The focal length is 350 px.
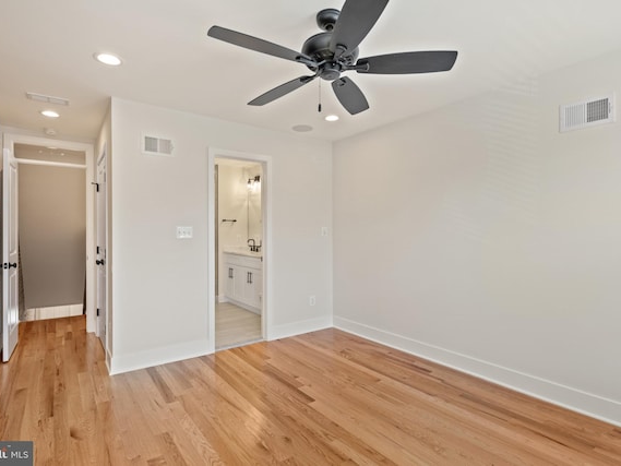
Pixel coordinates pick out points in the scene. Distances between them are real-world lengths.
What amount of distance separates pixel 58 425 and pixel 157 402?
62cm

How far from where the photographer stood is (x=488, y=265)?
121 inches

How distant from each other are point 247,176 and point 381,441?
5137mm

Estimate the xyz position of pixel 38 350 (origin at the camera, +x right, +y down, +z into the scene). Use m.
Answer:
(-2.93, 1.27, 3.72)

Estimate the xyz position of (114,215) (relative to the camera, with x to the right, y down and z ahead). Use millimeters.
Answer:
(-1790, -160, 3147)

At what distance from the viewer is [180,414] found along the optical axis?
8.08 feet

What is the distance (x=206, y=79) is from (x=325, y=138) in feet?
6.77

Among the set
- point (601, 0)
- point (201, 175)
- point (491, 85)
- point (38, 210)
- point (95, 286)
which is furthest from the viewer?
point (38, 210)

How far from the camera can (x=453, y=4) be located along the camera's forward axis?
1.87 metres

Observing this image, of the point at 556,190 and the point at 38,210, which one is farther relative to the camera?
the point at 38,210

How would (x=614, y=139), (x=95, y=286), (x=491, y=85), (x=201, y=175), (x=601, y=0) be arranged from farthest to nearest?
(x=95, y=286)
(x=201, y=175)
(x=491, y=85)
(x=614, y=139)
(x=601, y=0)

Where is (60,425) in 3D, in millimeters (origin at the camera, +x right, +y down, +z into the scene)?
(-1668, 1280, 2301)

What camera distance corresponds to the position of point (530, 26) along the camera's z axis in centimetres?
209

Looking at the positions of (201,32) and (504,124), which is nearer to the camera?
(201,32)

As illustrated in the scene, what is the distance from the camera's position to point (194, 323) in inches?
142

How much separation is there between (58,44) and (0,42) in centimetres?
35

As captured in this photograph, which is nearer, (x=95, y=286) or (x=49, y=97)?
(x=49, y=97)

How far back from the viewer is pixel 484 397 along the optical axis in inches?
108

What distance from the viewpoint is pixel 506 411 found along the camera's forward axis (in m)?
2.53

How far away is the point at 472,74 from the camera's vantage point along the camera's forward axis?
2.72 metres

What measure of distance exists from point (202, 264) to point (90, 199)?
2.05 m

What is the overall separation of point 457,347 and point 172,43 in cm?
341

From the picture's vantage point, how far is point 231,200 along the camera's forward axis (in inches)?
250
